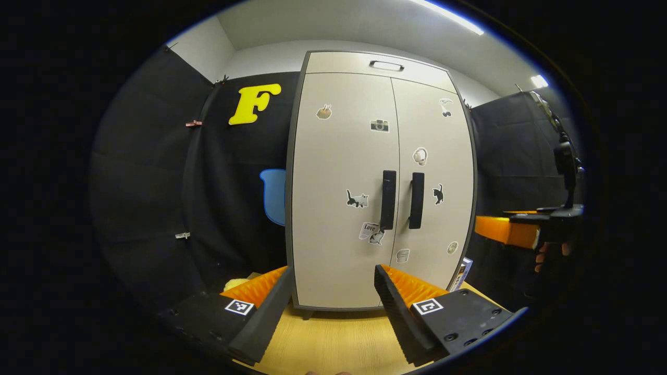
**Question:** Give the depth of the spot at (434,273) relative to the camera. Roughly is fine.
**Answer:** 37 centimeters.

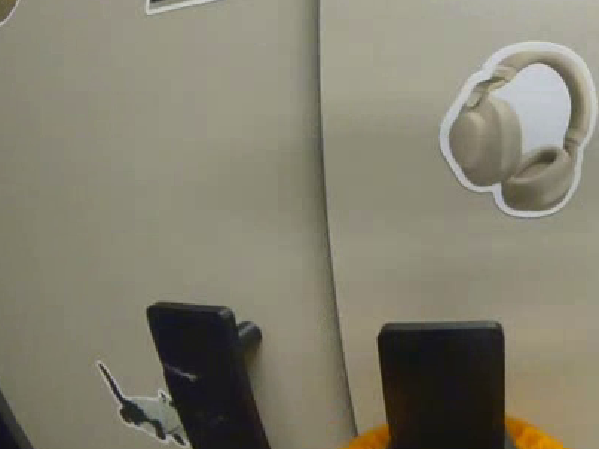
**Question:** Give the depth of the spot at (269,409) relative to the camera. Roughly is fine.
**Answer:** 18 centimeters.

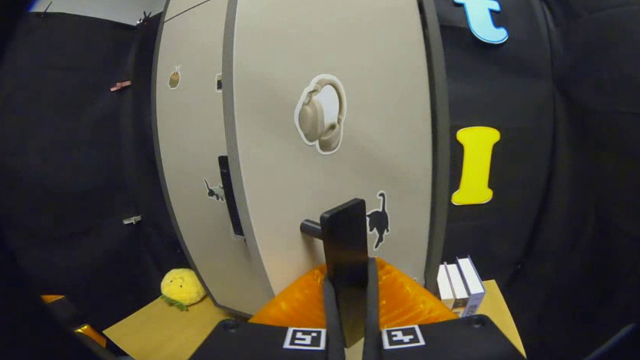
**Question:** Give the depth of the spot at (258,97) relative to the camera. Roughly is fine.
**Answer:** 10 centimeters.

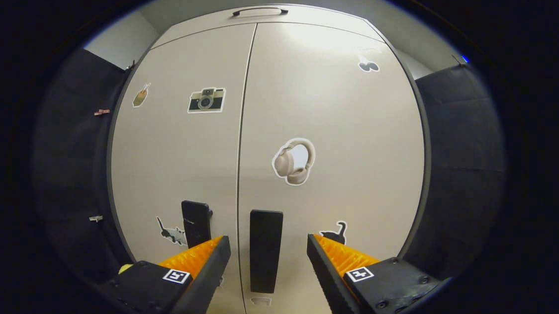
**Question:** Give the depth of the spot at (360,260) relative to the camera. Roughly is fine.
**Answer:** 8 centimeters.

